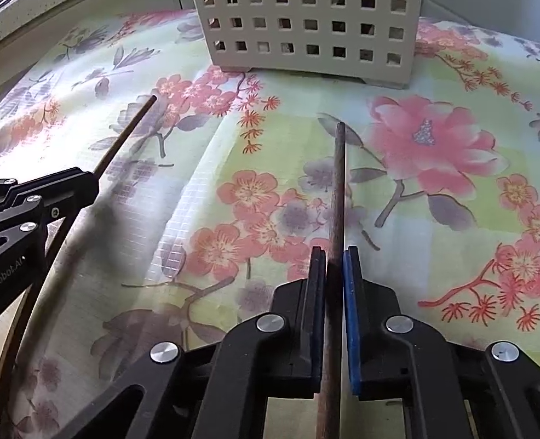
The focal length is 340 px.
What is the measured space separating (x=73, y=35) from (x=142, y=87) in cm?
24.5

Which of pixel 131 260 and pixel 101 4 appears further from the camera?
pixel 101 4

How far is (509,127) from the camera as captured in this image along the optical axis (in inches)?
6.37

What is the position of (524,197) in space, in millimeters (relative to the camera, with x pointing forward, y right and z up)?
(137, 129, 8)

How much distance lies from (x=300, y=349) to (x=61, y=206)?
0.138 m

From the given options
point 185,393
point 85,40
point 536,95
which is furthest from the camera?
point 85,40

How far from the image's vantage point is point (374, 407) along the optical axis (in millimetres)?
107

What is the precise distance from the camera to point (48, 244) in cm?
17.0

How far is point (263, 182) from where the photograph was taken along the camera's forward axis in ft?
0.560

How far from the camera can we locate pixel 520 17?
1.084 feet

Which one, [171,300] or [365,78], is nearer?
[171,300]

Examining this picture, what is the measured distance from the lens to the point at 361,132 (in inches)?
7.01

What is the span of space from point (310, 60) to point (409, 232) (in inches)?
5.02

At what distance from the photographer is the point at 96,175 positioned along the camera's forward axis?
18.9 cm

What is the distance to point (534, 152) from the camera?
0.149 metres

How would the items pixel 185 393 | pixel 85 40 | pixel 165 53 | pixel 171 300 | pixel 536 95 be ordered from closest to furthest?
pixel 185 393
pixel 171 300
pixel 536 95
pixel 165 53
pixel 85 40

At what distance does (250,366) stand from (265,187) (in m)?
0.110

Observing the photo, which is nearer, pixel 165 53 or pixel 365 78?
pixel 365 78

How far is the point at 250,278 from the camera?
0.145 metres

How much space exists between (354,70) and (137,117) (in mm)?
149

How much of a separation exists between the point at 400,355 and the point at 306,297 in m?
0.033

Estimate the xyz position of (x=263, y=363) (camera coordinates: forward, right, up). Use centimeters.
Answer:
(7.5, -0.3, -3.4)

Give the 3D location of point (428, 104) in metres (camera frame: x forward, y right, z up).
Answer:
(0.182, 0.096, 0.070)
